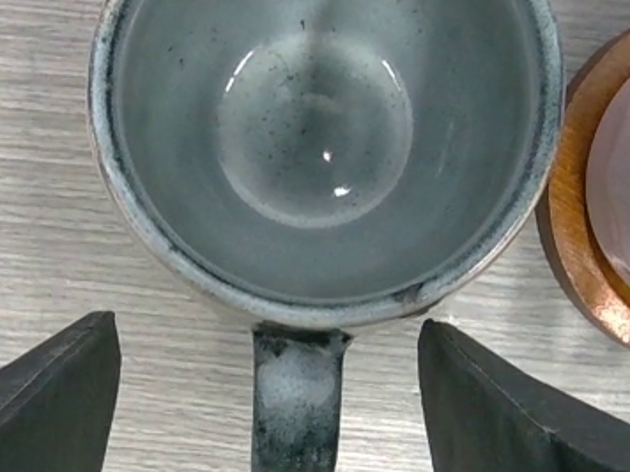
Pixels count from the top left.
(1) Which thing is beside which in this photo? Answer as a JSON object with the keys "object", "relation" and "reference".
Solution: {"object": "round brown object", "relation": "to the right of", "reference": "grey cup"}
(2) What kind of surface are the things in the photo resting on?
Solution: They are resting on a light greyish surface with a wood-grain look.
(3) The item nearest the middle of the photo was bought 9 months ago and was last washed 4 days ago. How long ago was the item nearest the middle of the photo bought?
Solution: It was bought 9 months ago.
(4) delta depth the point at [414, 395] vs the point at [432, 55]?
Solution: 6.5 cm
(5) what is distance of the brown coaster at [586, 232] to the camera
Solution: 20.2 cm
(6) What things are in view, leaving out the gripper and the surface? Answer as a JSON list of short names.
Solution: ["grey cup with a handle", "round brown object with a pale centre"]
(7) What depth does the camera see the point at [531, 267] at?
Solution: 21.3 cm
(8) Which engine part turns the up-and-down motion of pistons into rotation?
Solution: The crankshaft
